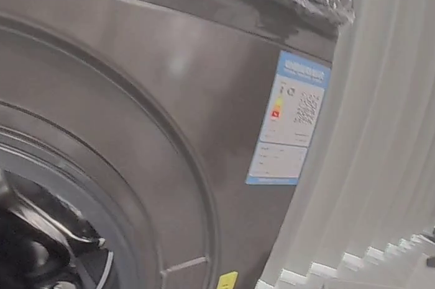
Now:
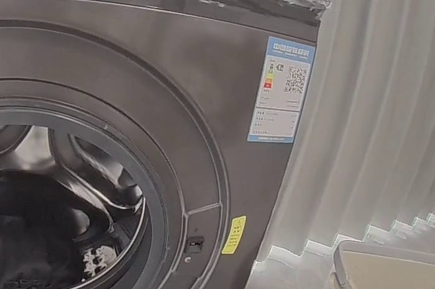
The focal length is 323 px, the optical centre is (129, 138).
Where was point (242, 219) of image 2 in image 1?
[233, 275]
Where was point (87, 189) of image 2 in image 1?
[46, 220]
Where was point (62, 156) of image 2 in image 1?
[16, 182]
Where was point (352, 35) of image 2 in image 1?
[337, 57]
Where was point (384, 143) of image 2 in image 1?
[362, 169]
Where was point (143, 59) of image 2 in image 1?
[118, 70]
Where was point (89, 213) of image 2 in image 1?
[48, 246]
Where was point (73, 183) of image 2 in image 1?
[28, 213]
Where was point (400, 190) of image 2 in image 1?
[376, 216]
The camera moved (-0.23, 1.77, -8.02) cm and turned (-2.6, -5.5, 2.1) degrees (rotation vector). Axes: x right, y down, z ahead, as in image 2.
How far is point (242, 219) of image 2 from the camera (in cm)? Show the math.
Match in image 1: (233, 275)
Lens distortion: too large to triangulate
Depth by eye ≈ 36.5 cm
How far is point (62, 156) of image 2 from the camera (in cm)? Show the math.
Match in image 1: (16, 182)
Lens distortion: small
Without the rotation = (16, 182) rotated by (2.6, 5.5, -2.1) degrees = (52, 170)
Disparity in y = 170 - 156 = 14 px
Pixels from centre = 170 - 138 = 32 px
Depth = (focal length × move down - pixels from centre × move ahead) / disparity = (323 × 1.77 - 32 × (-8.02)) / 14 = (571.71 - (-256.64)) / 14 = 828.35 / 14 = 59.2 cm
